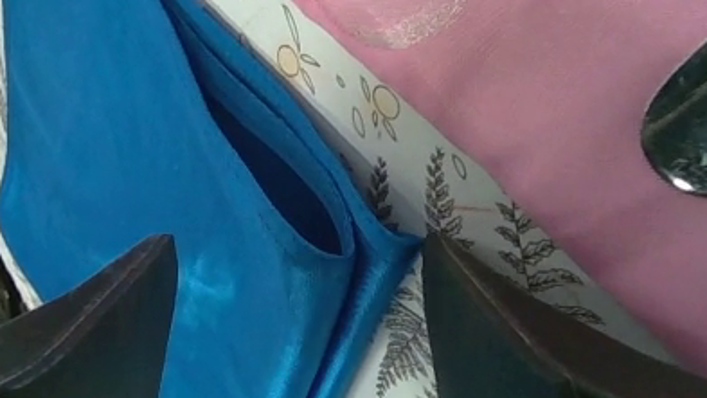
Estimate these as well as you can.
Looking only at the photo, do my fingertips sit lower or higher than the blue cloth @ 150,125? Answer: Lower
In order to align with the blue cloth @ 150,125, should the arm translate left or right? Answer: Left
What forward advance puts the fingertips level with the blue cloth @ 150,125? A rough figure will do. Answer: Approximately 3 in
